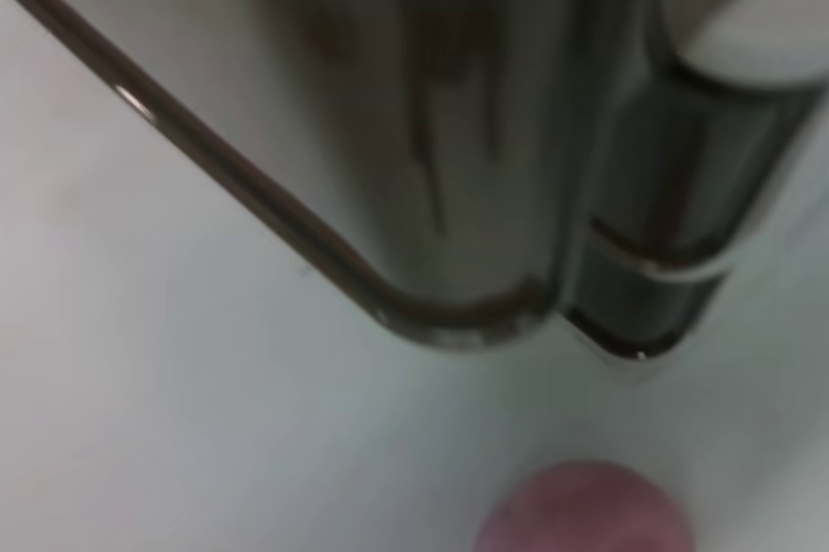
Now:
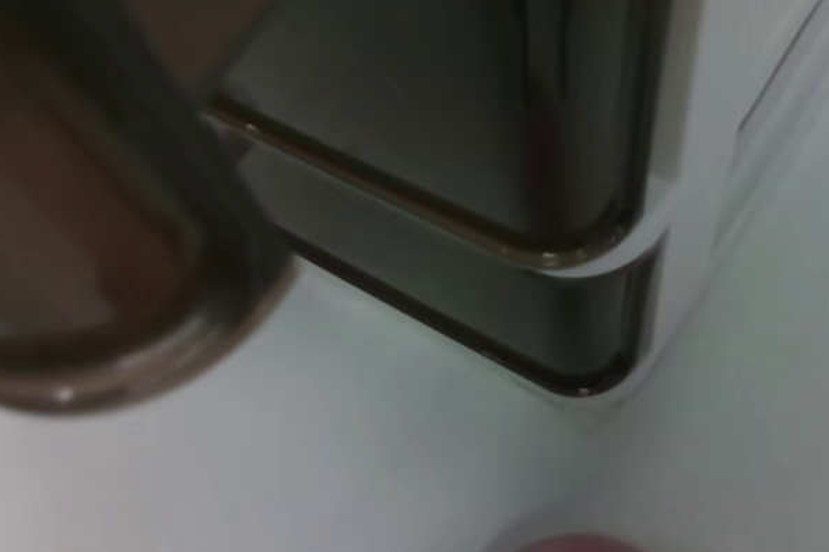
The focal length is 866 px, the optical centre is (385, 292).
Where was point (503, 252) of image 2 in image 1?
[613, 251]
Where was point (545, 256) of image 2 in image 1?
[645, 262]
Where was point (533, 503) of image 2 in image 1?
[570, 431]
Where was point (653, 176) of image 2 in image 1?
[742, 226]
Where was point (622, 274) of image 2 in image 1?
[693, 285]
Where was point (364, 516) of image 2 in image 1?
[433, 413]
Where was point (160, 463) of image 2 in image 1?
[276, 338]
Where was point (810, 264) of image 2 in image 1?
out of view
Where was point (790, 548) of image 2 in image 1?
[765, 506]
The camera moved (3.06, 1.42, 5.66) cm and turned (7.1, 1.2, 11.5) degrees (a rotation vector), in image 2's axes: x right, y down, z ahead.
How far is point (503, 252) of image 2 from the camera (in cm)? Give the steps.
Match in image 1: (613, 251)
Lens distortion: small
With the camera's turn undone = (613, 251) rotated by (-7.1, -1.2, -11.5) degrees = (592, 315)
Disparity in x = 592 - 503 = 89 px
Pixels from centre = 592 - 385 = 207 px
Depth = (focal length * move right - pixels from centre * move ahead) / disparity = (866 * 3.06 - 207 * 5.66) / 89 = (2649.96 - 1171.62) / 89 = 1478.34 / 89 = 16.6 cm
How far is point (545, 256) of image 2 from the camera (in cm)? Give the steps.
Match in image 1: (645, 262)
Lens distortion: small
With the camera's turn undone = (645, 262) rotated by (-7.1, -1.2, -11.5) degrees = (625, 319)
Disparity in x = 625 - 545 = 80 px
Pixels from centre = 625 - 385 = 240 px
Depth = (focal length * move right - pixels from centre * move ahead) / disparity = (866 * 3.06 - 240 * 5.66) / 80 = (2649.96 - 1358.4) / 80 = 1291.56 / 80 = 16.1 cm
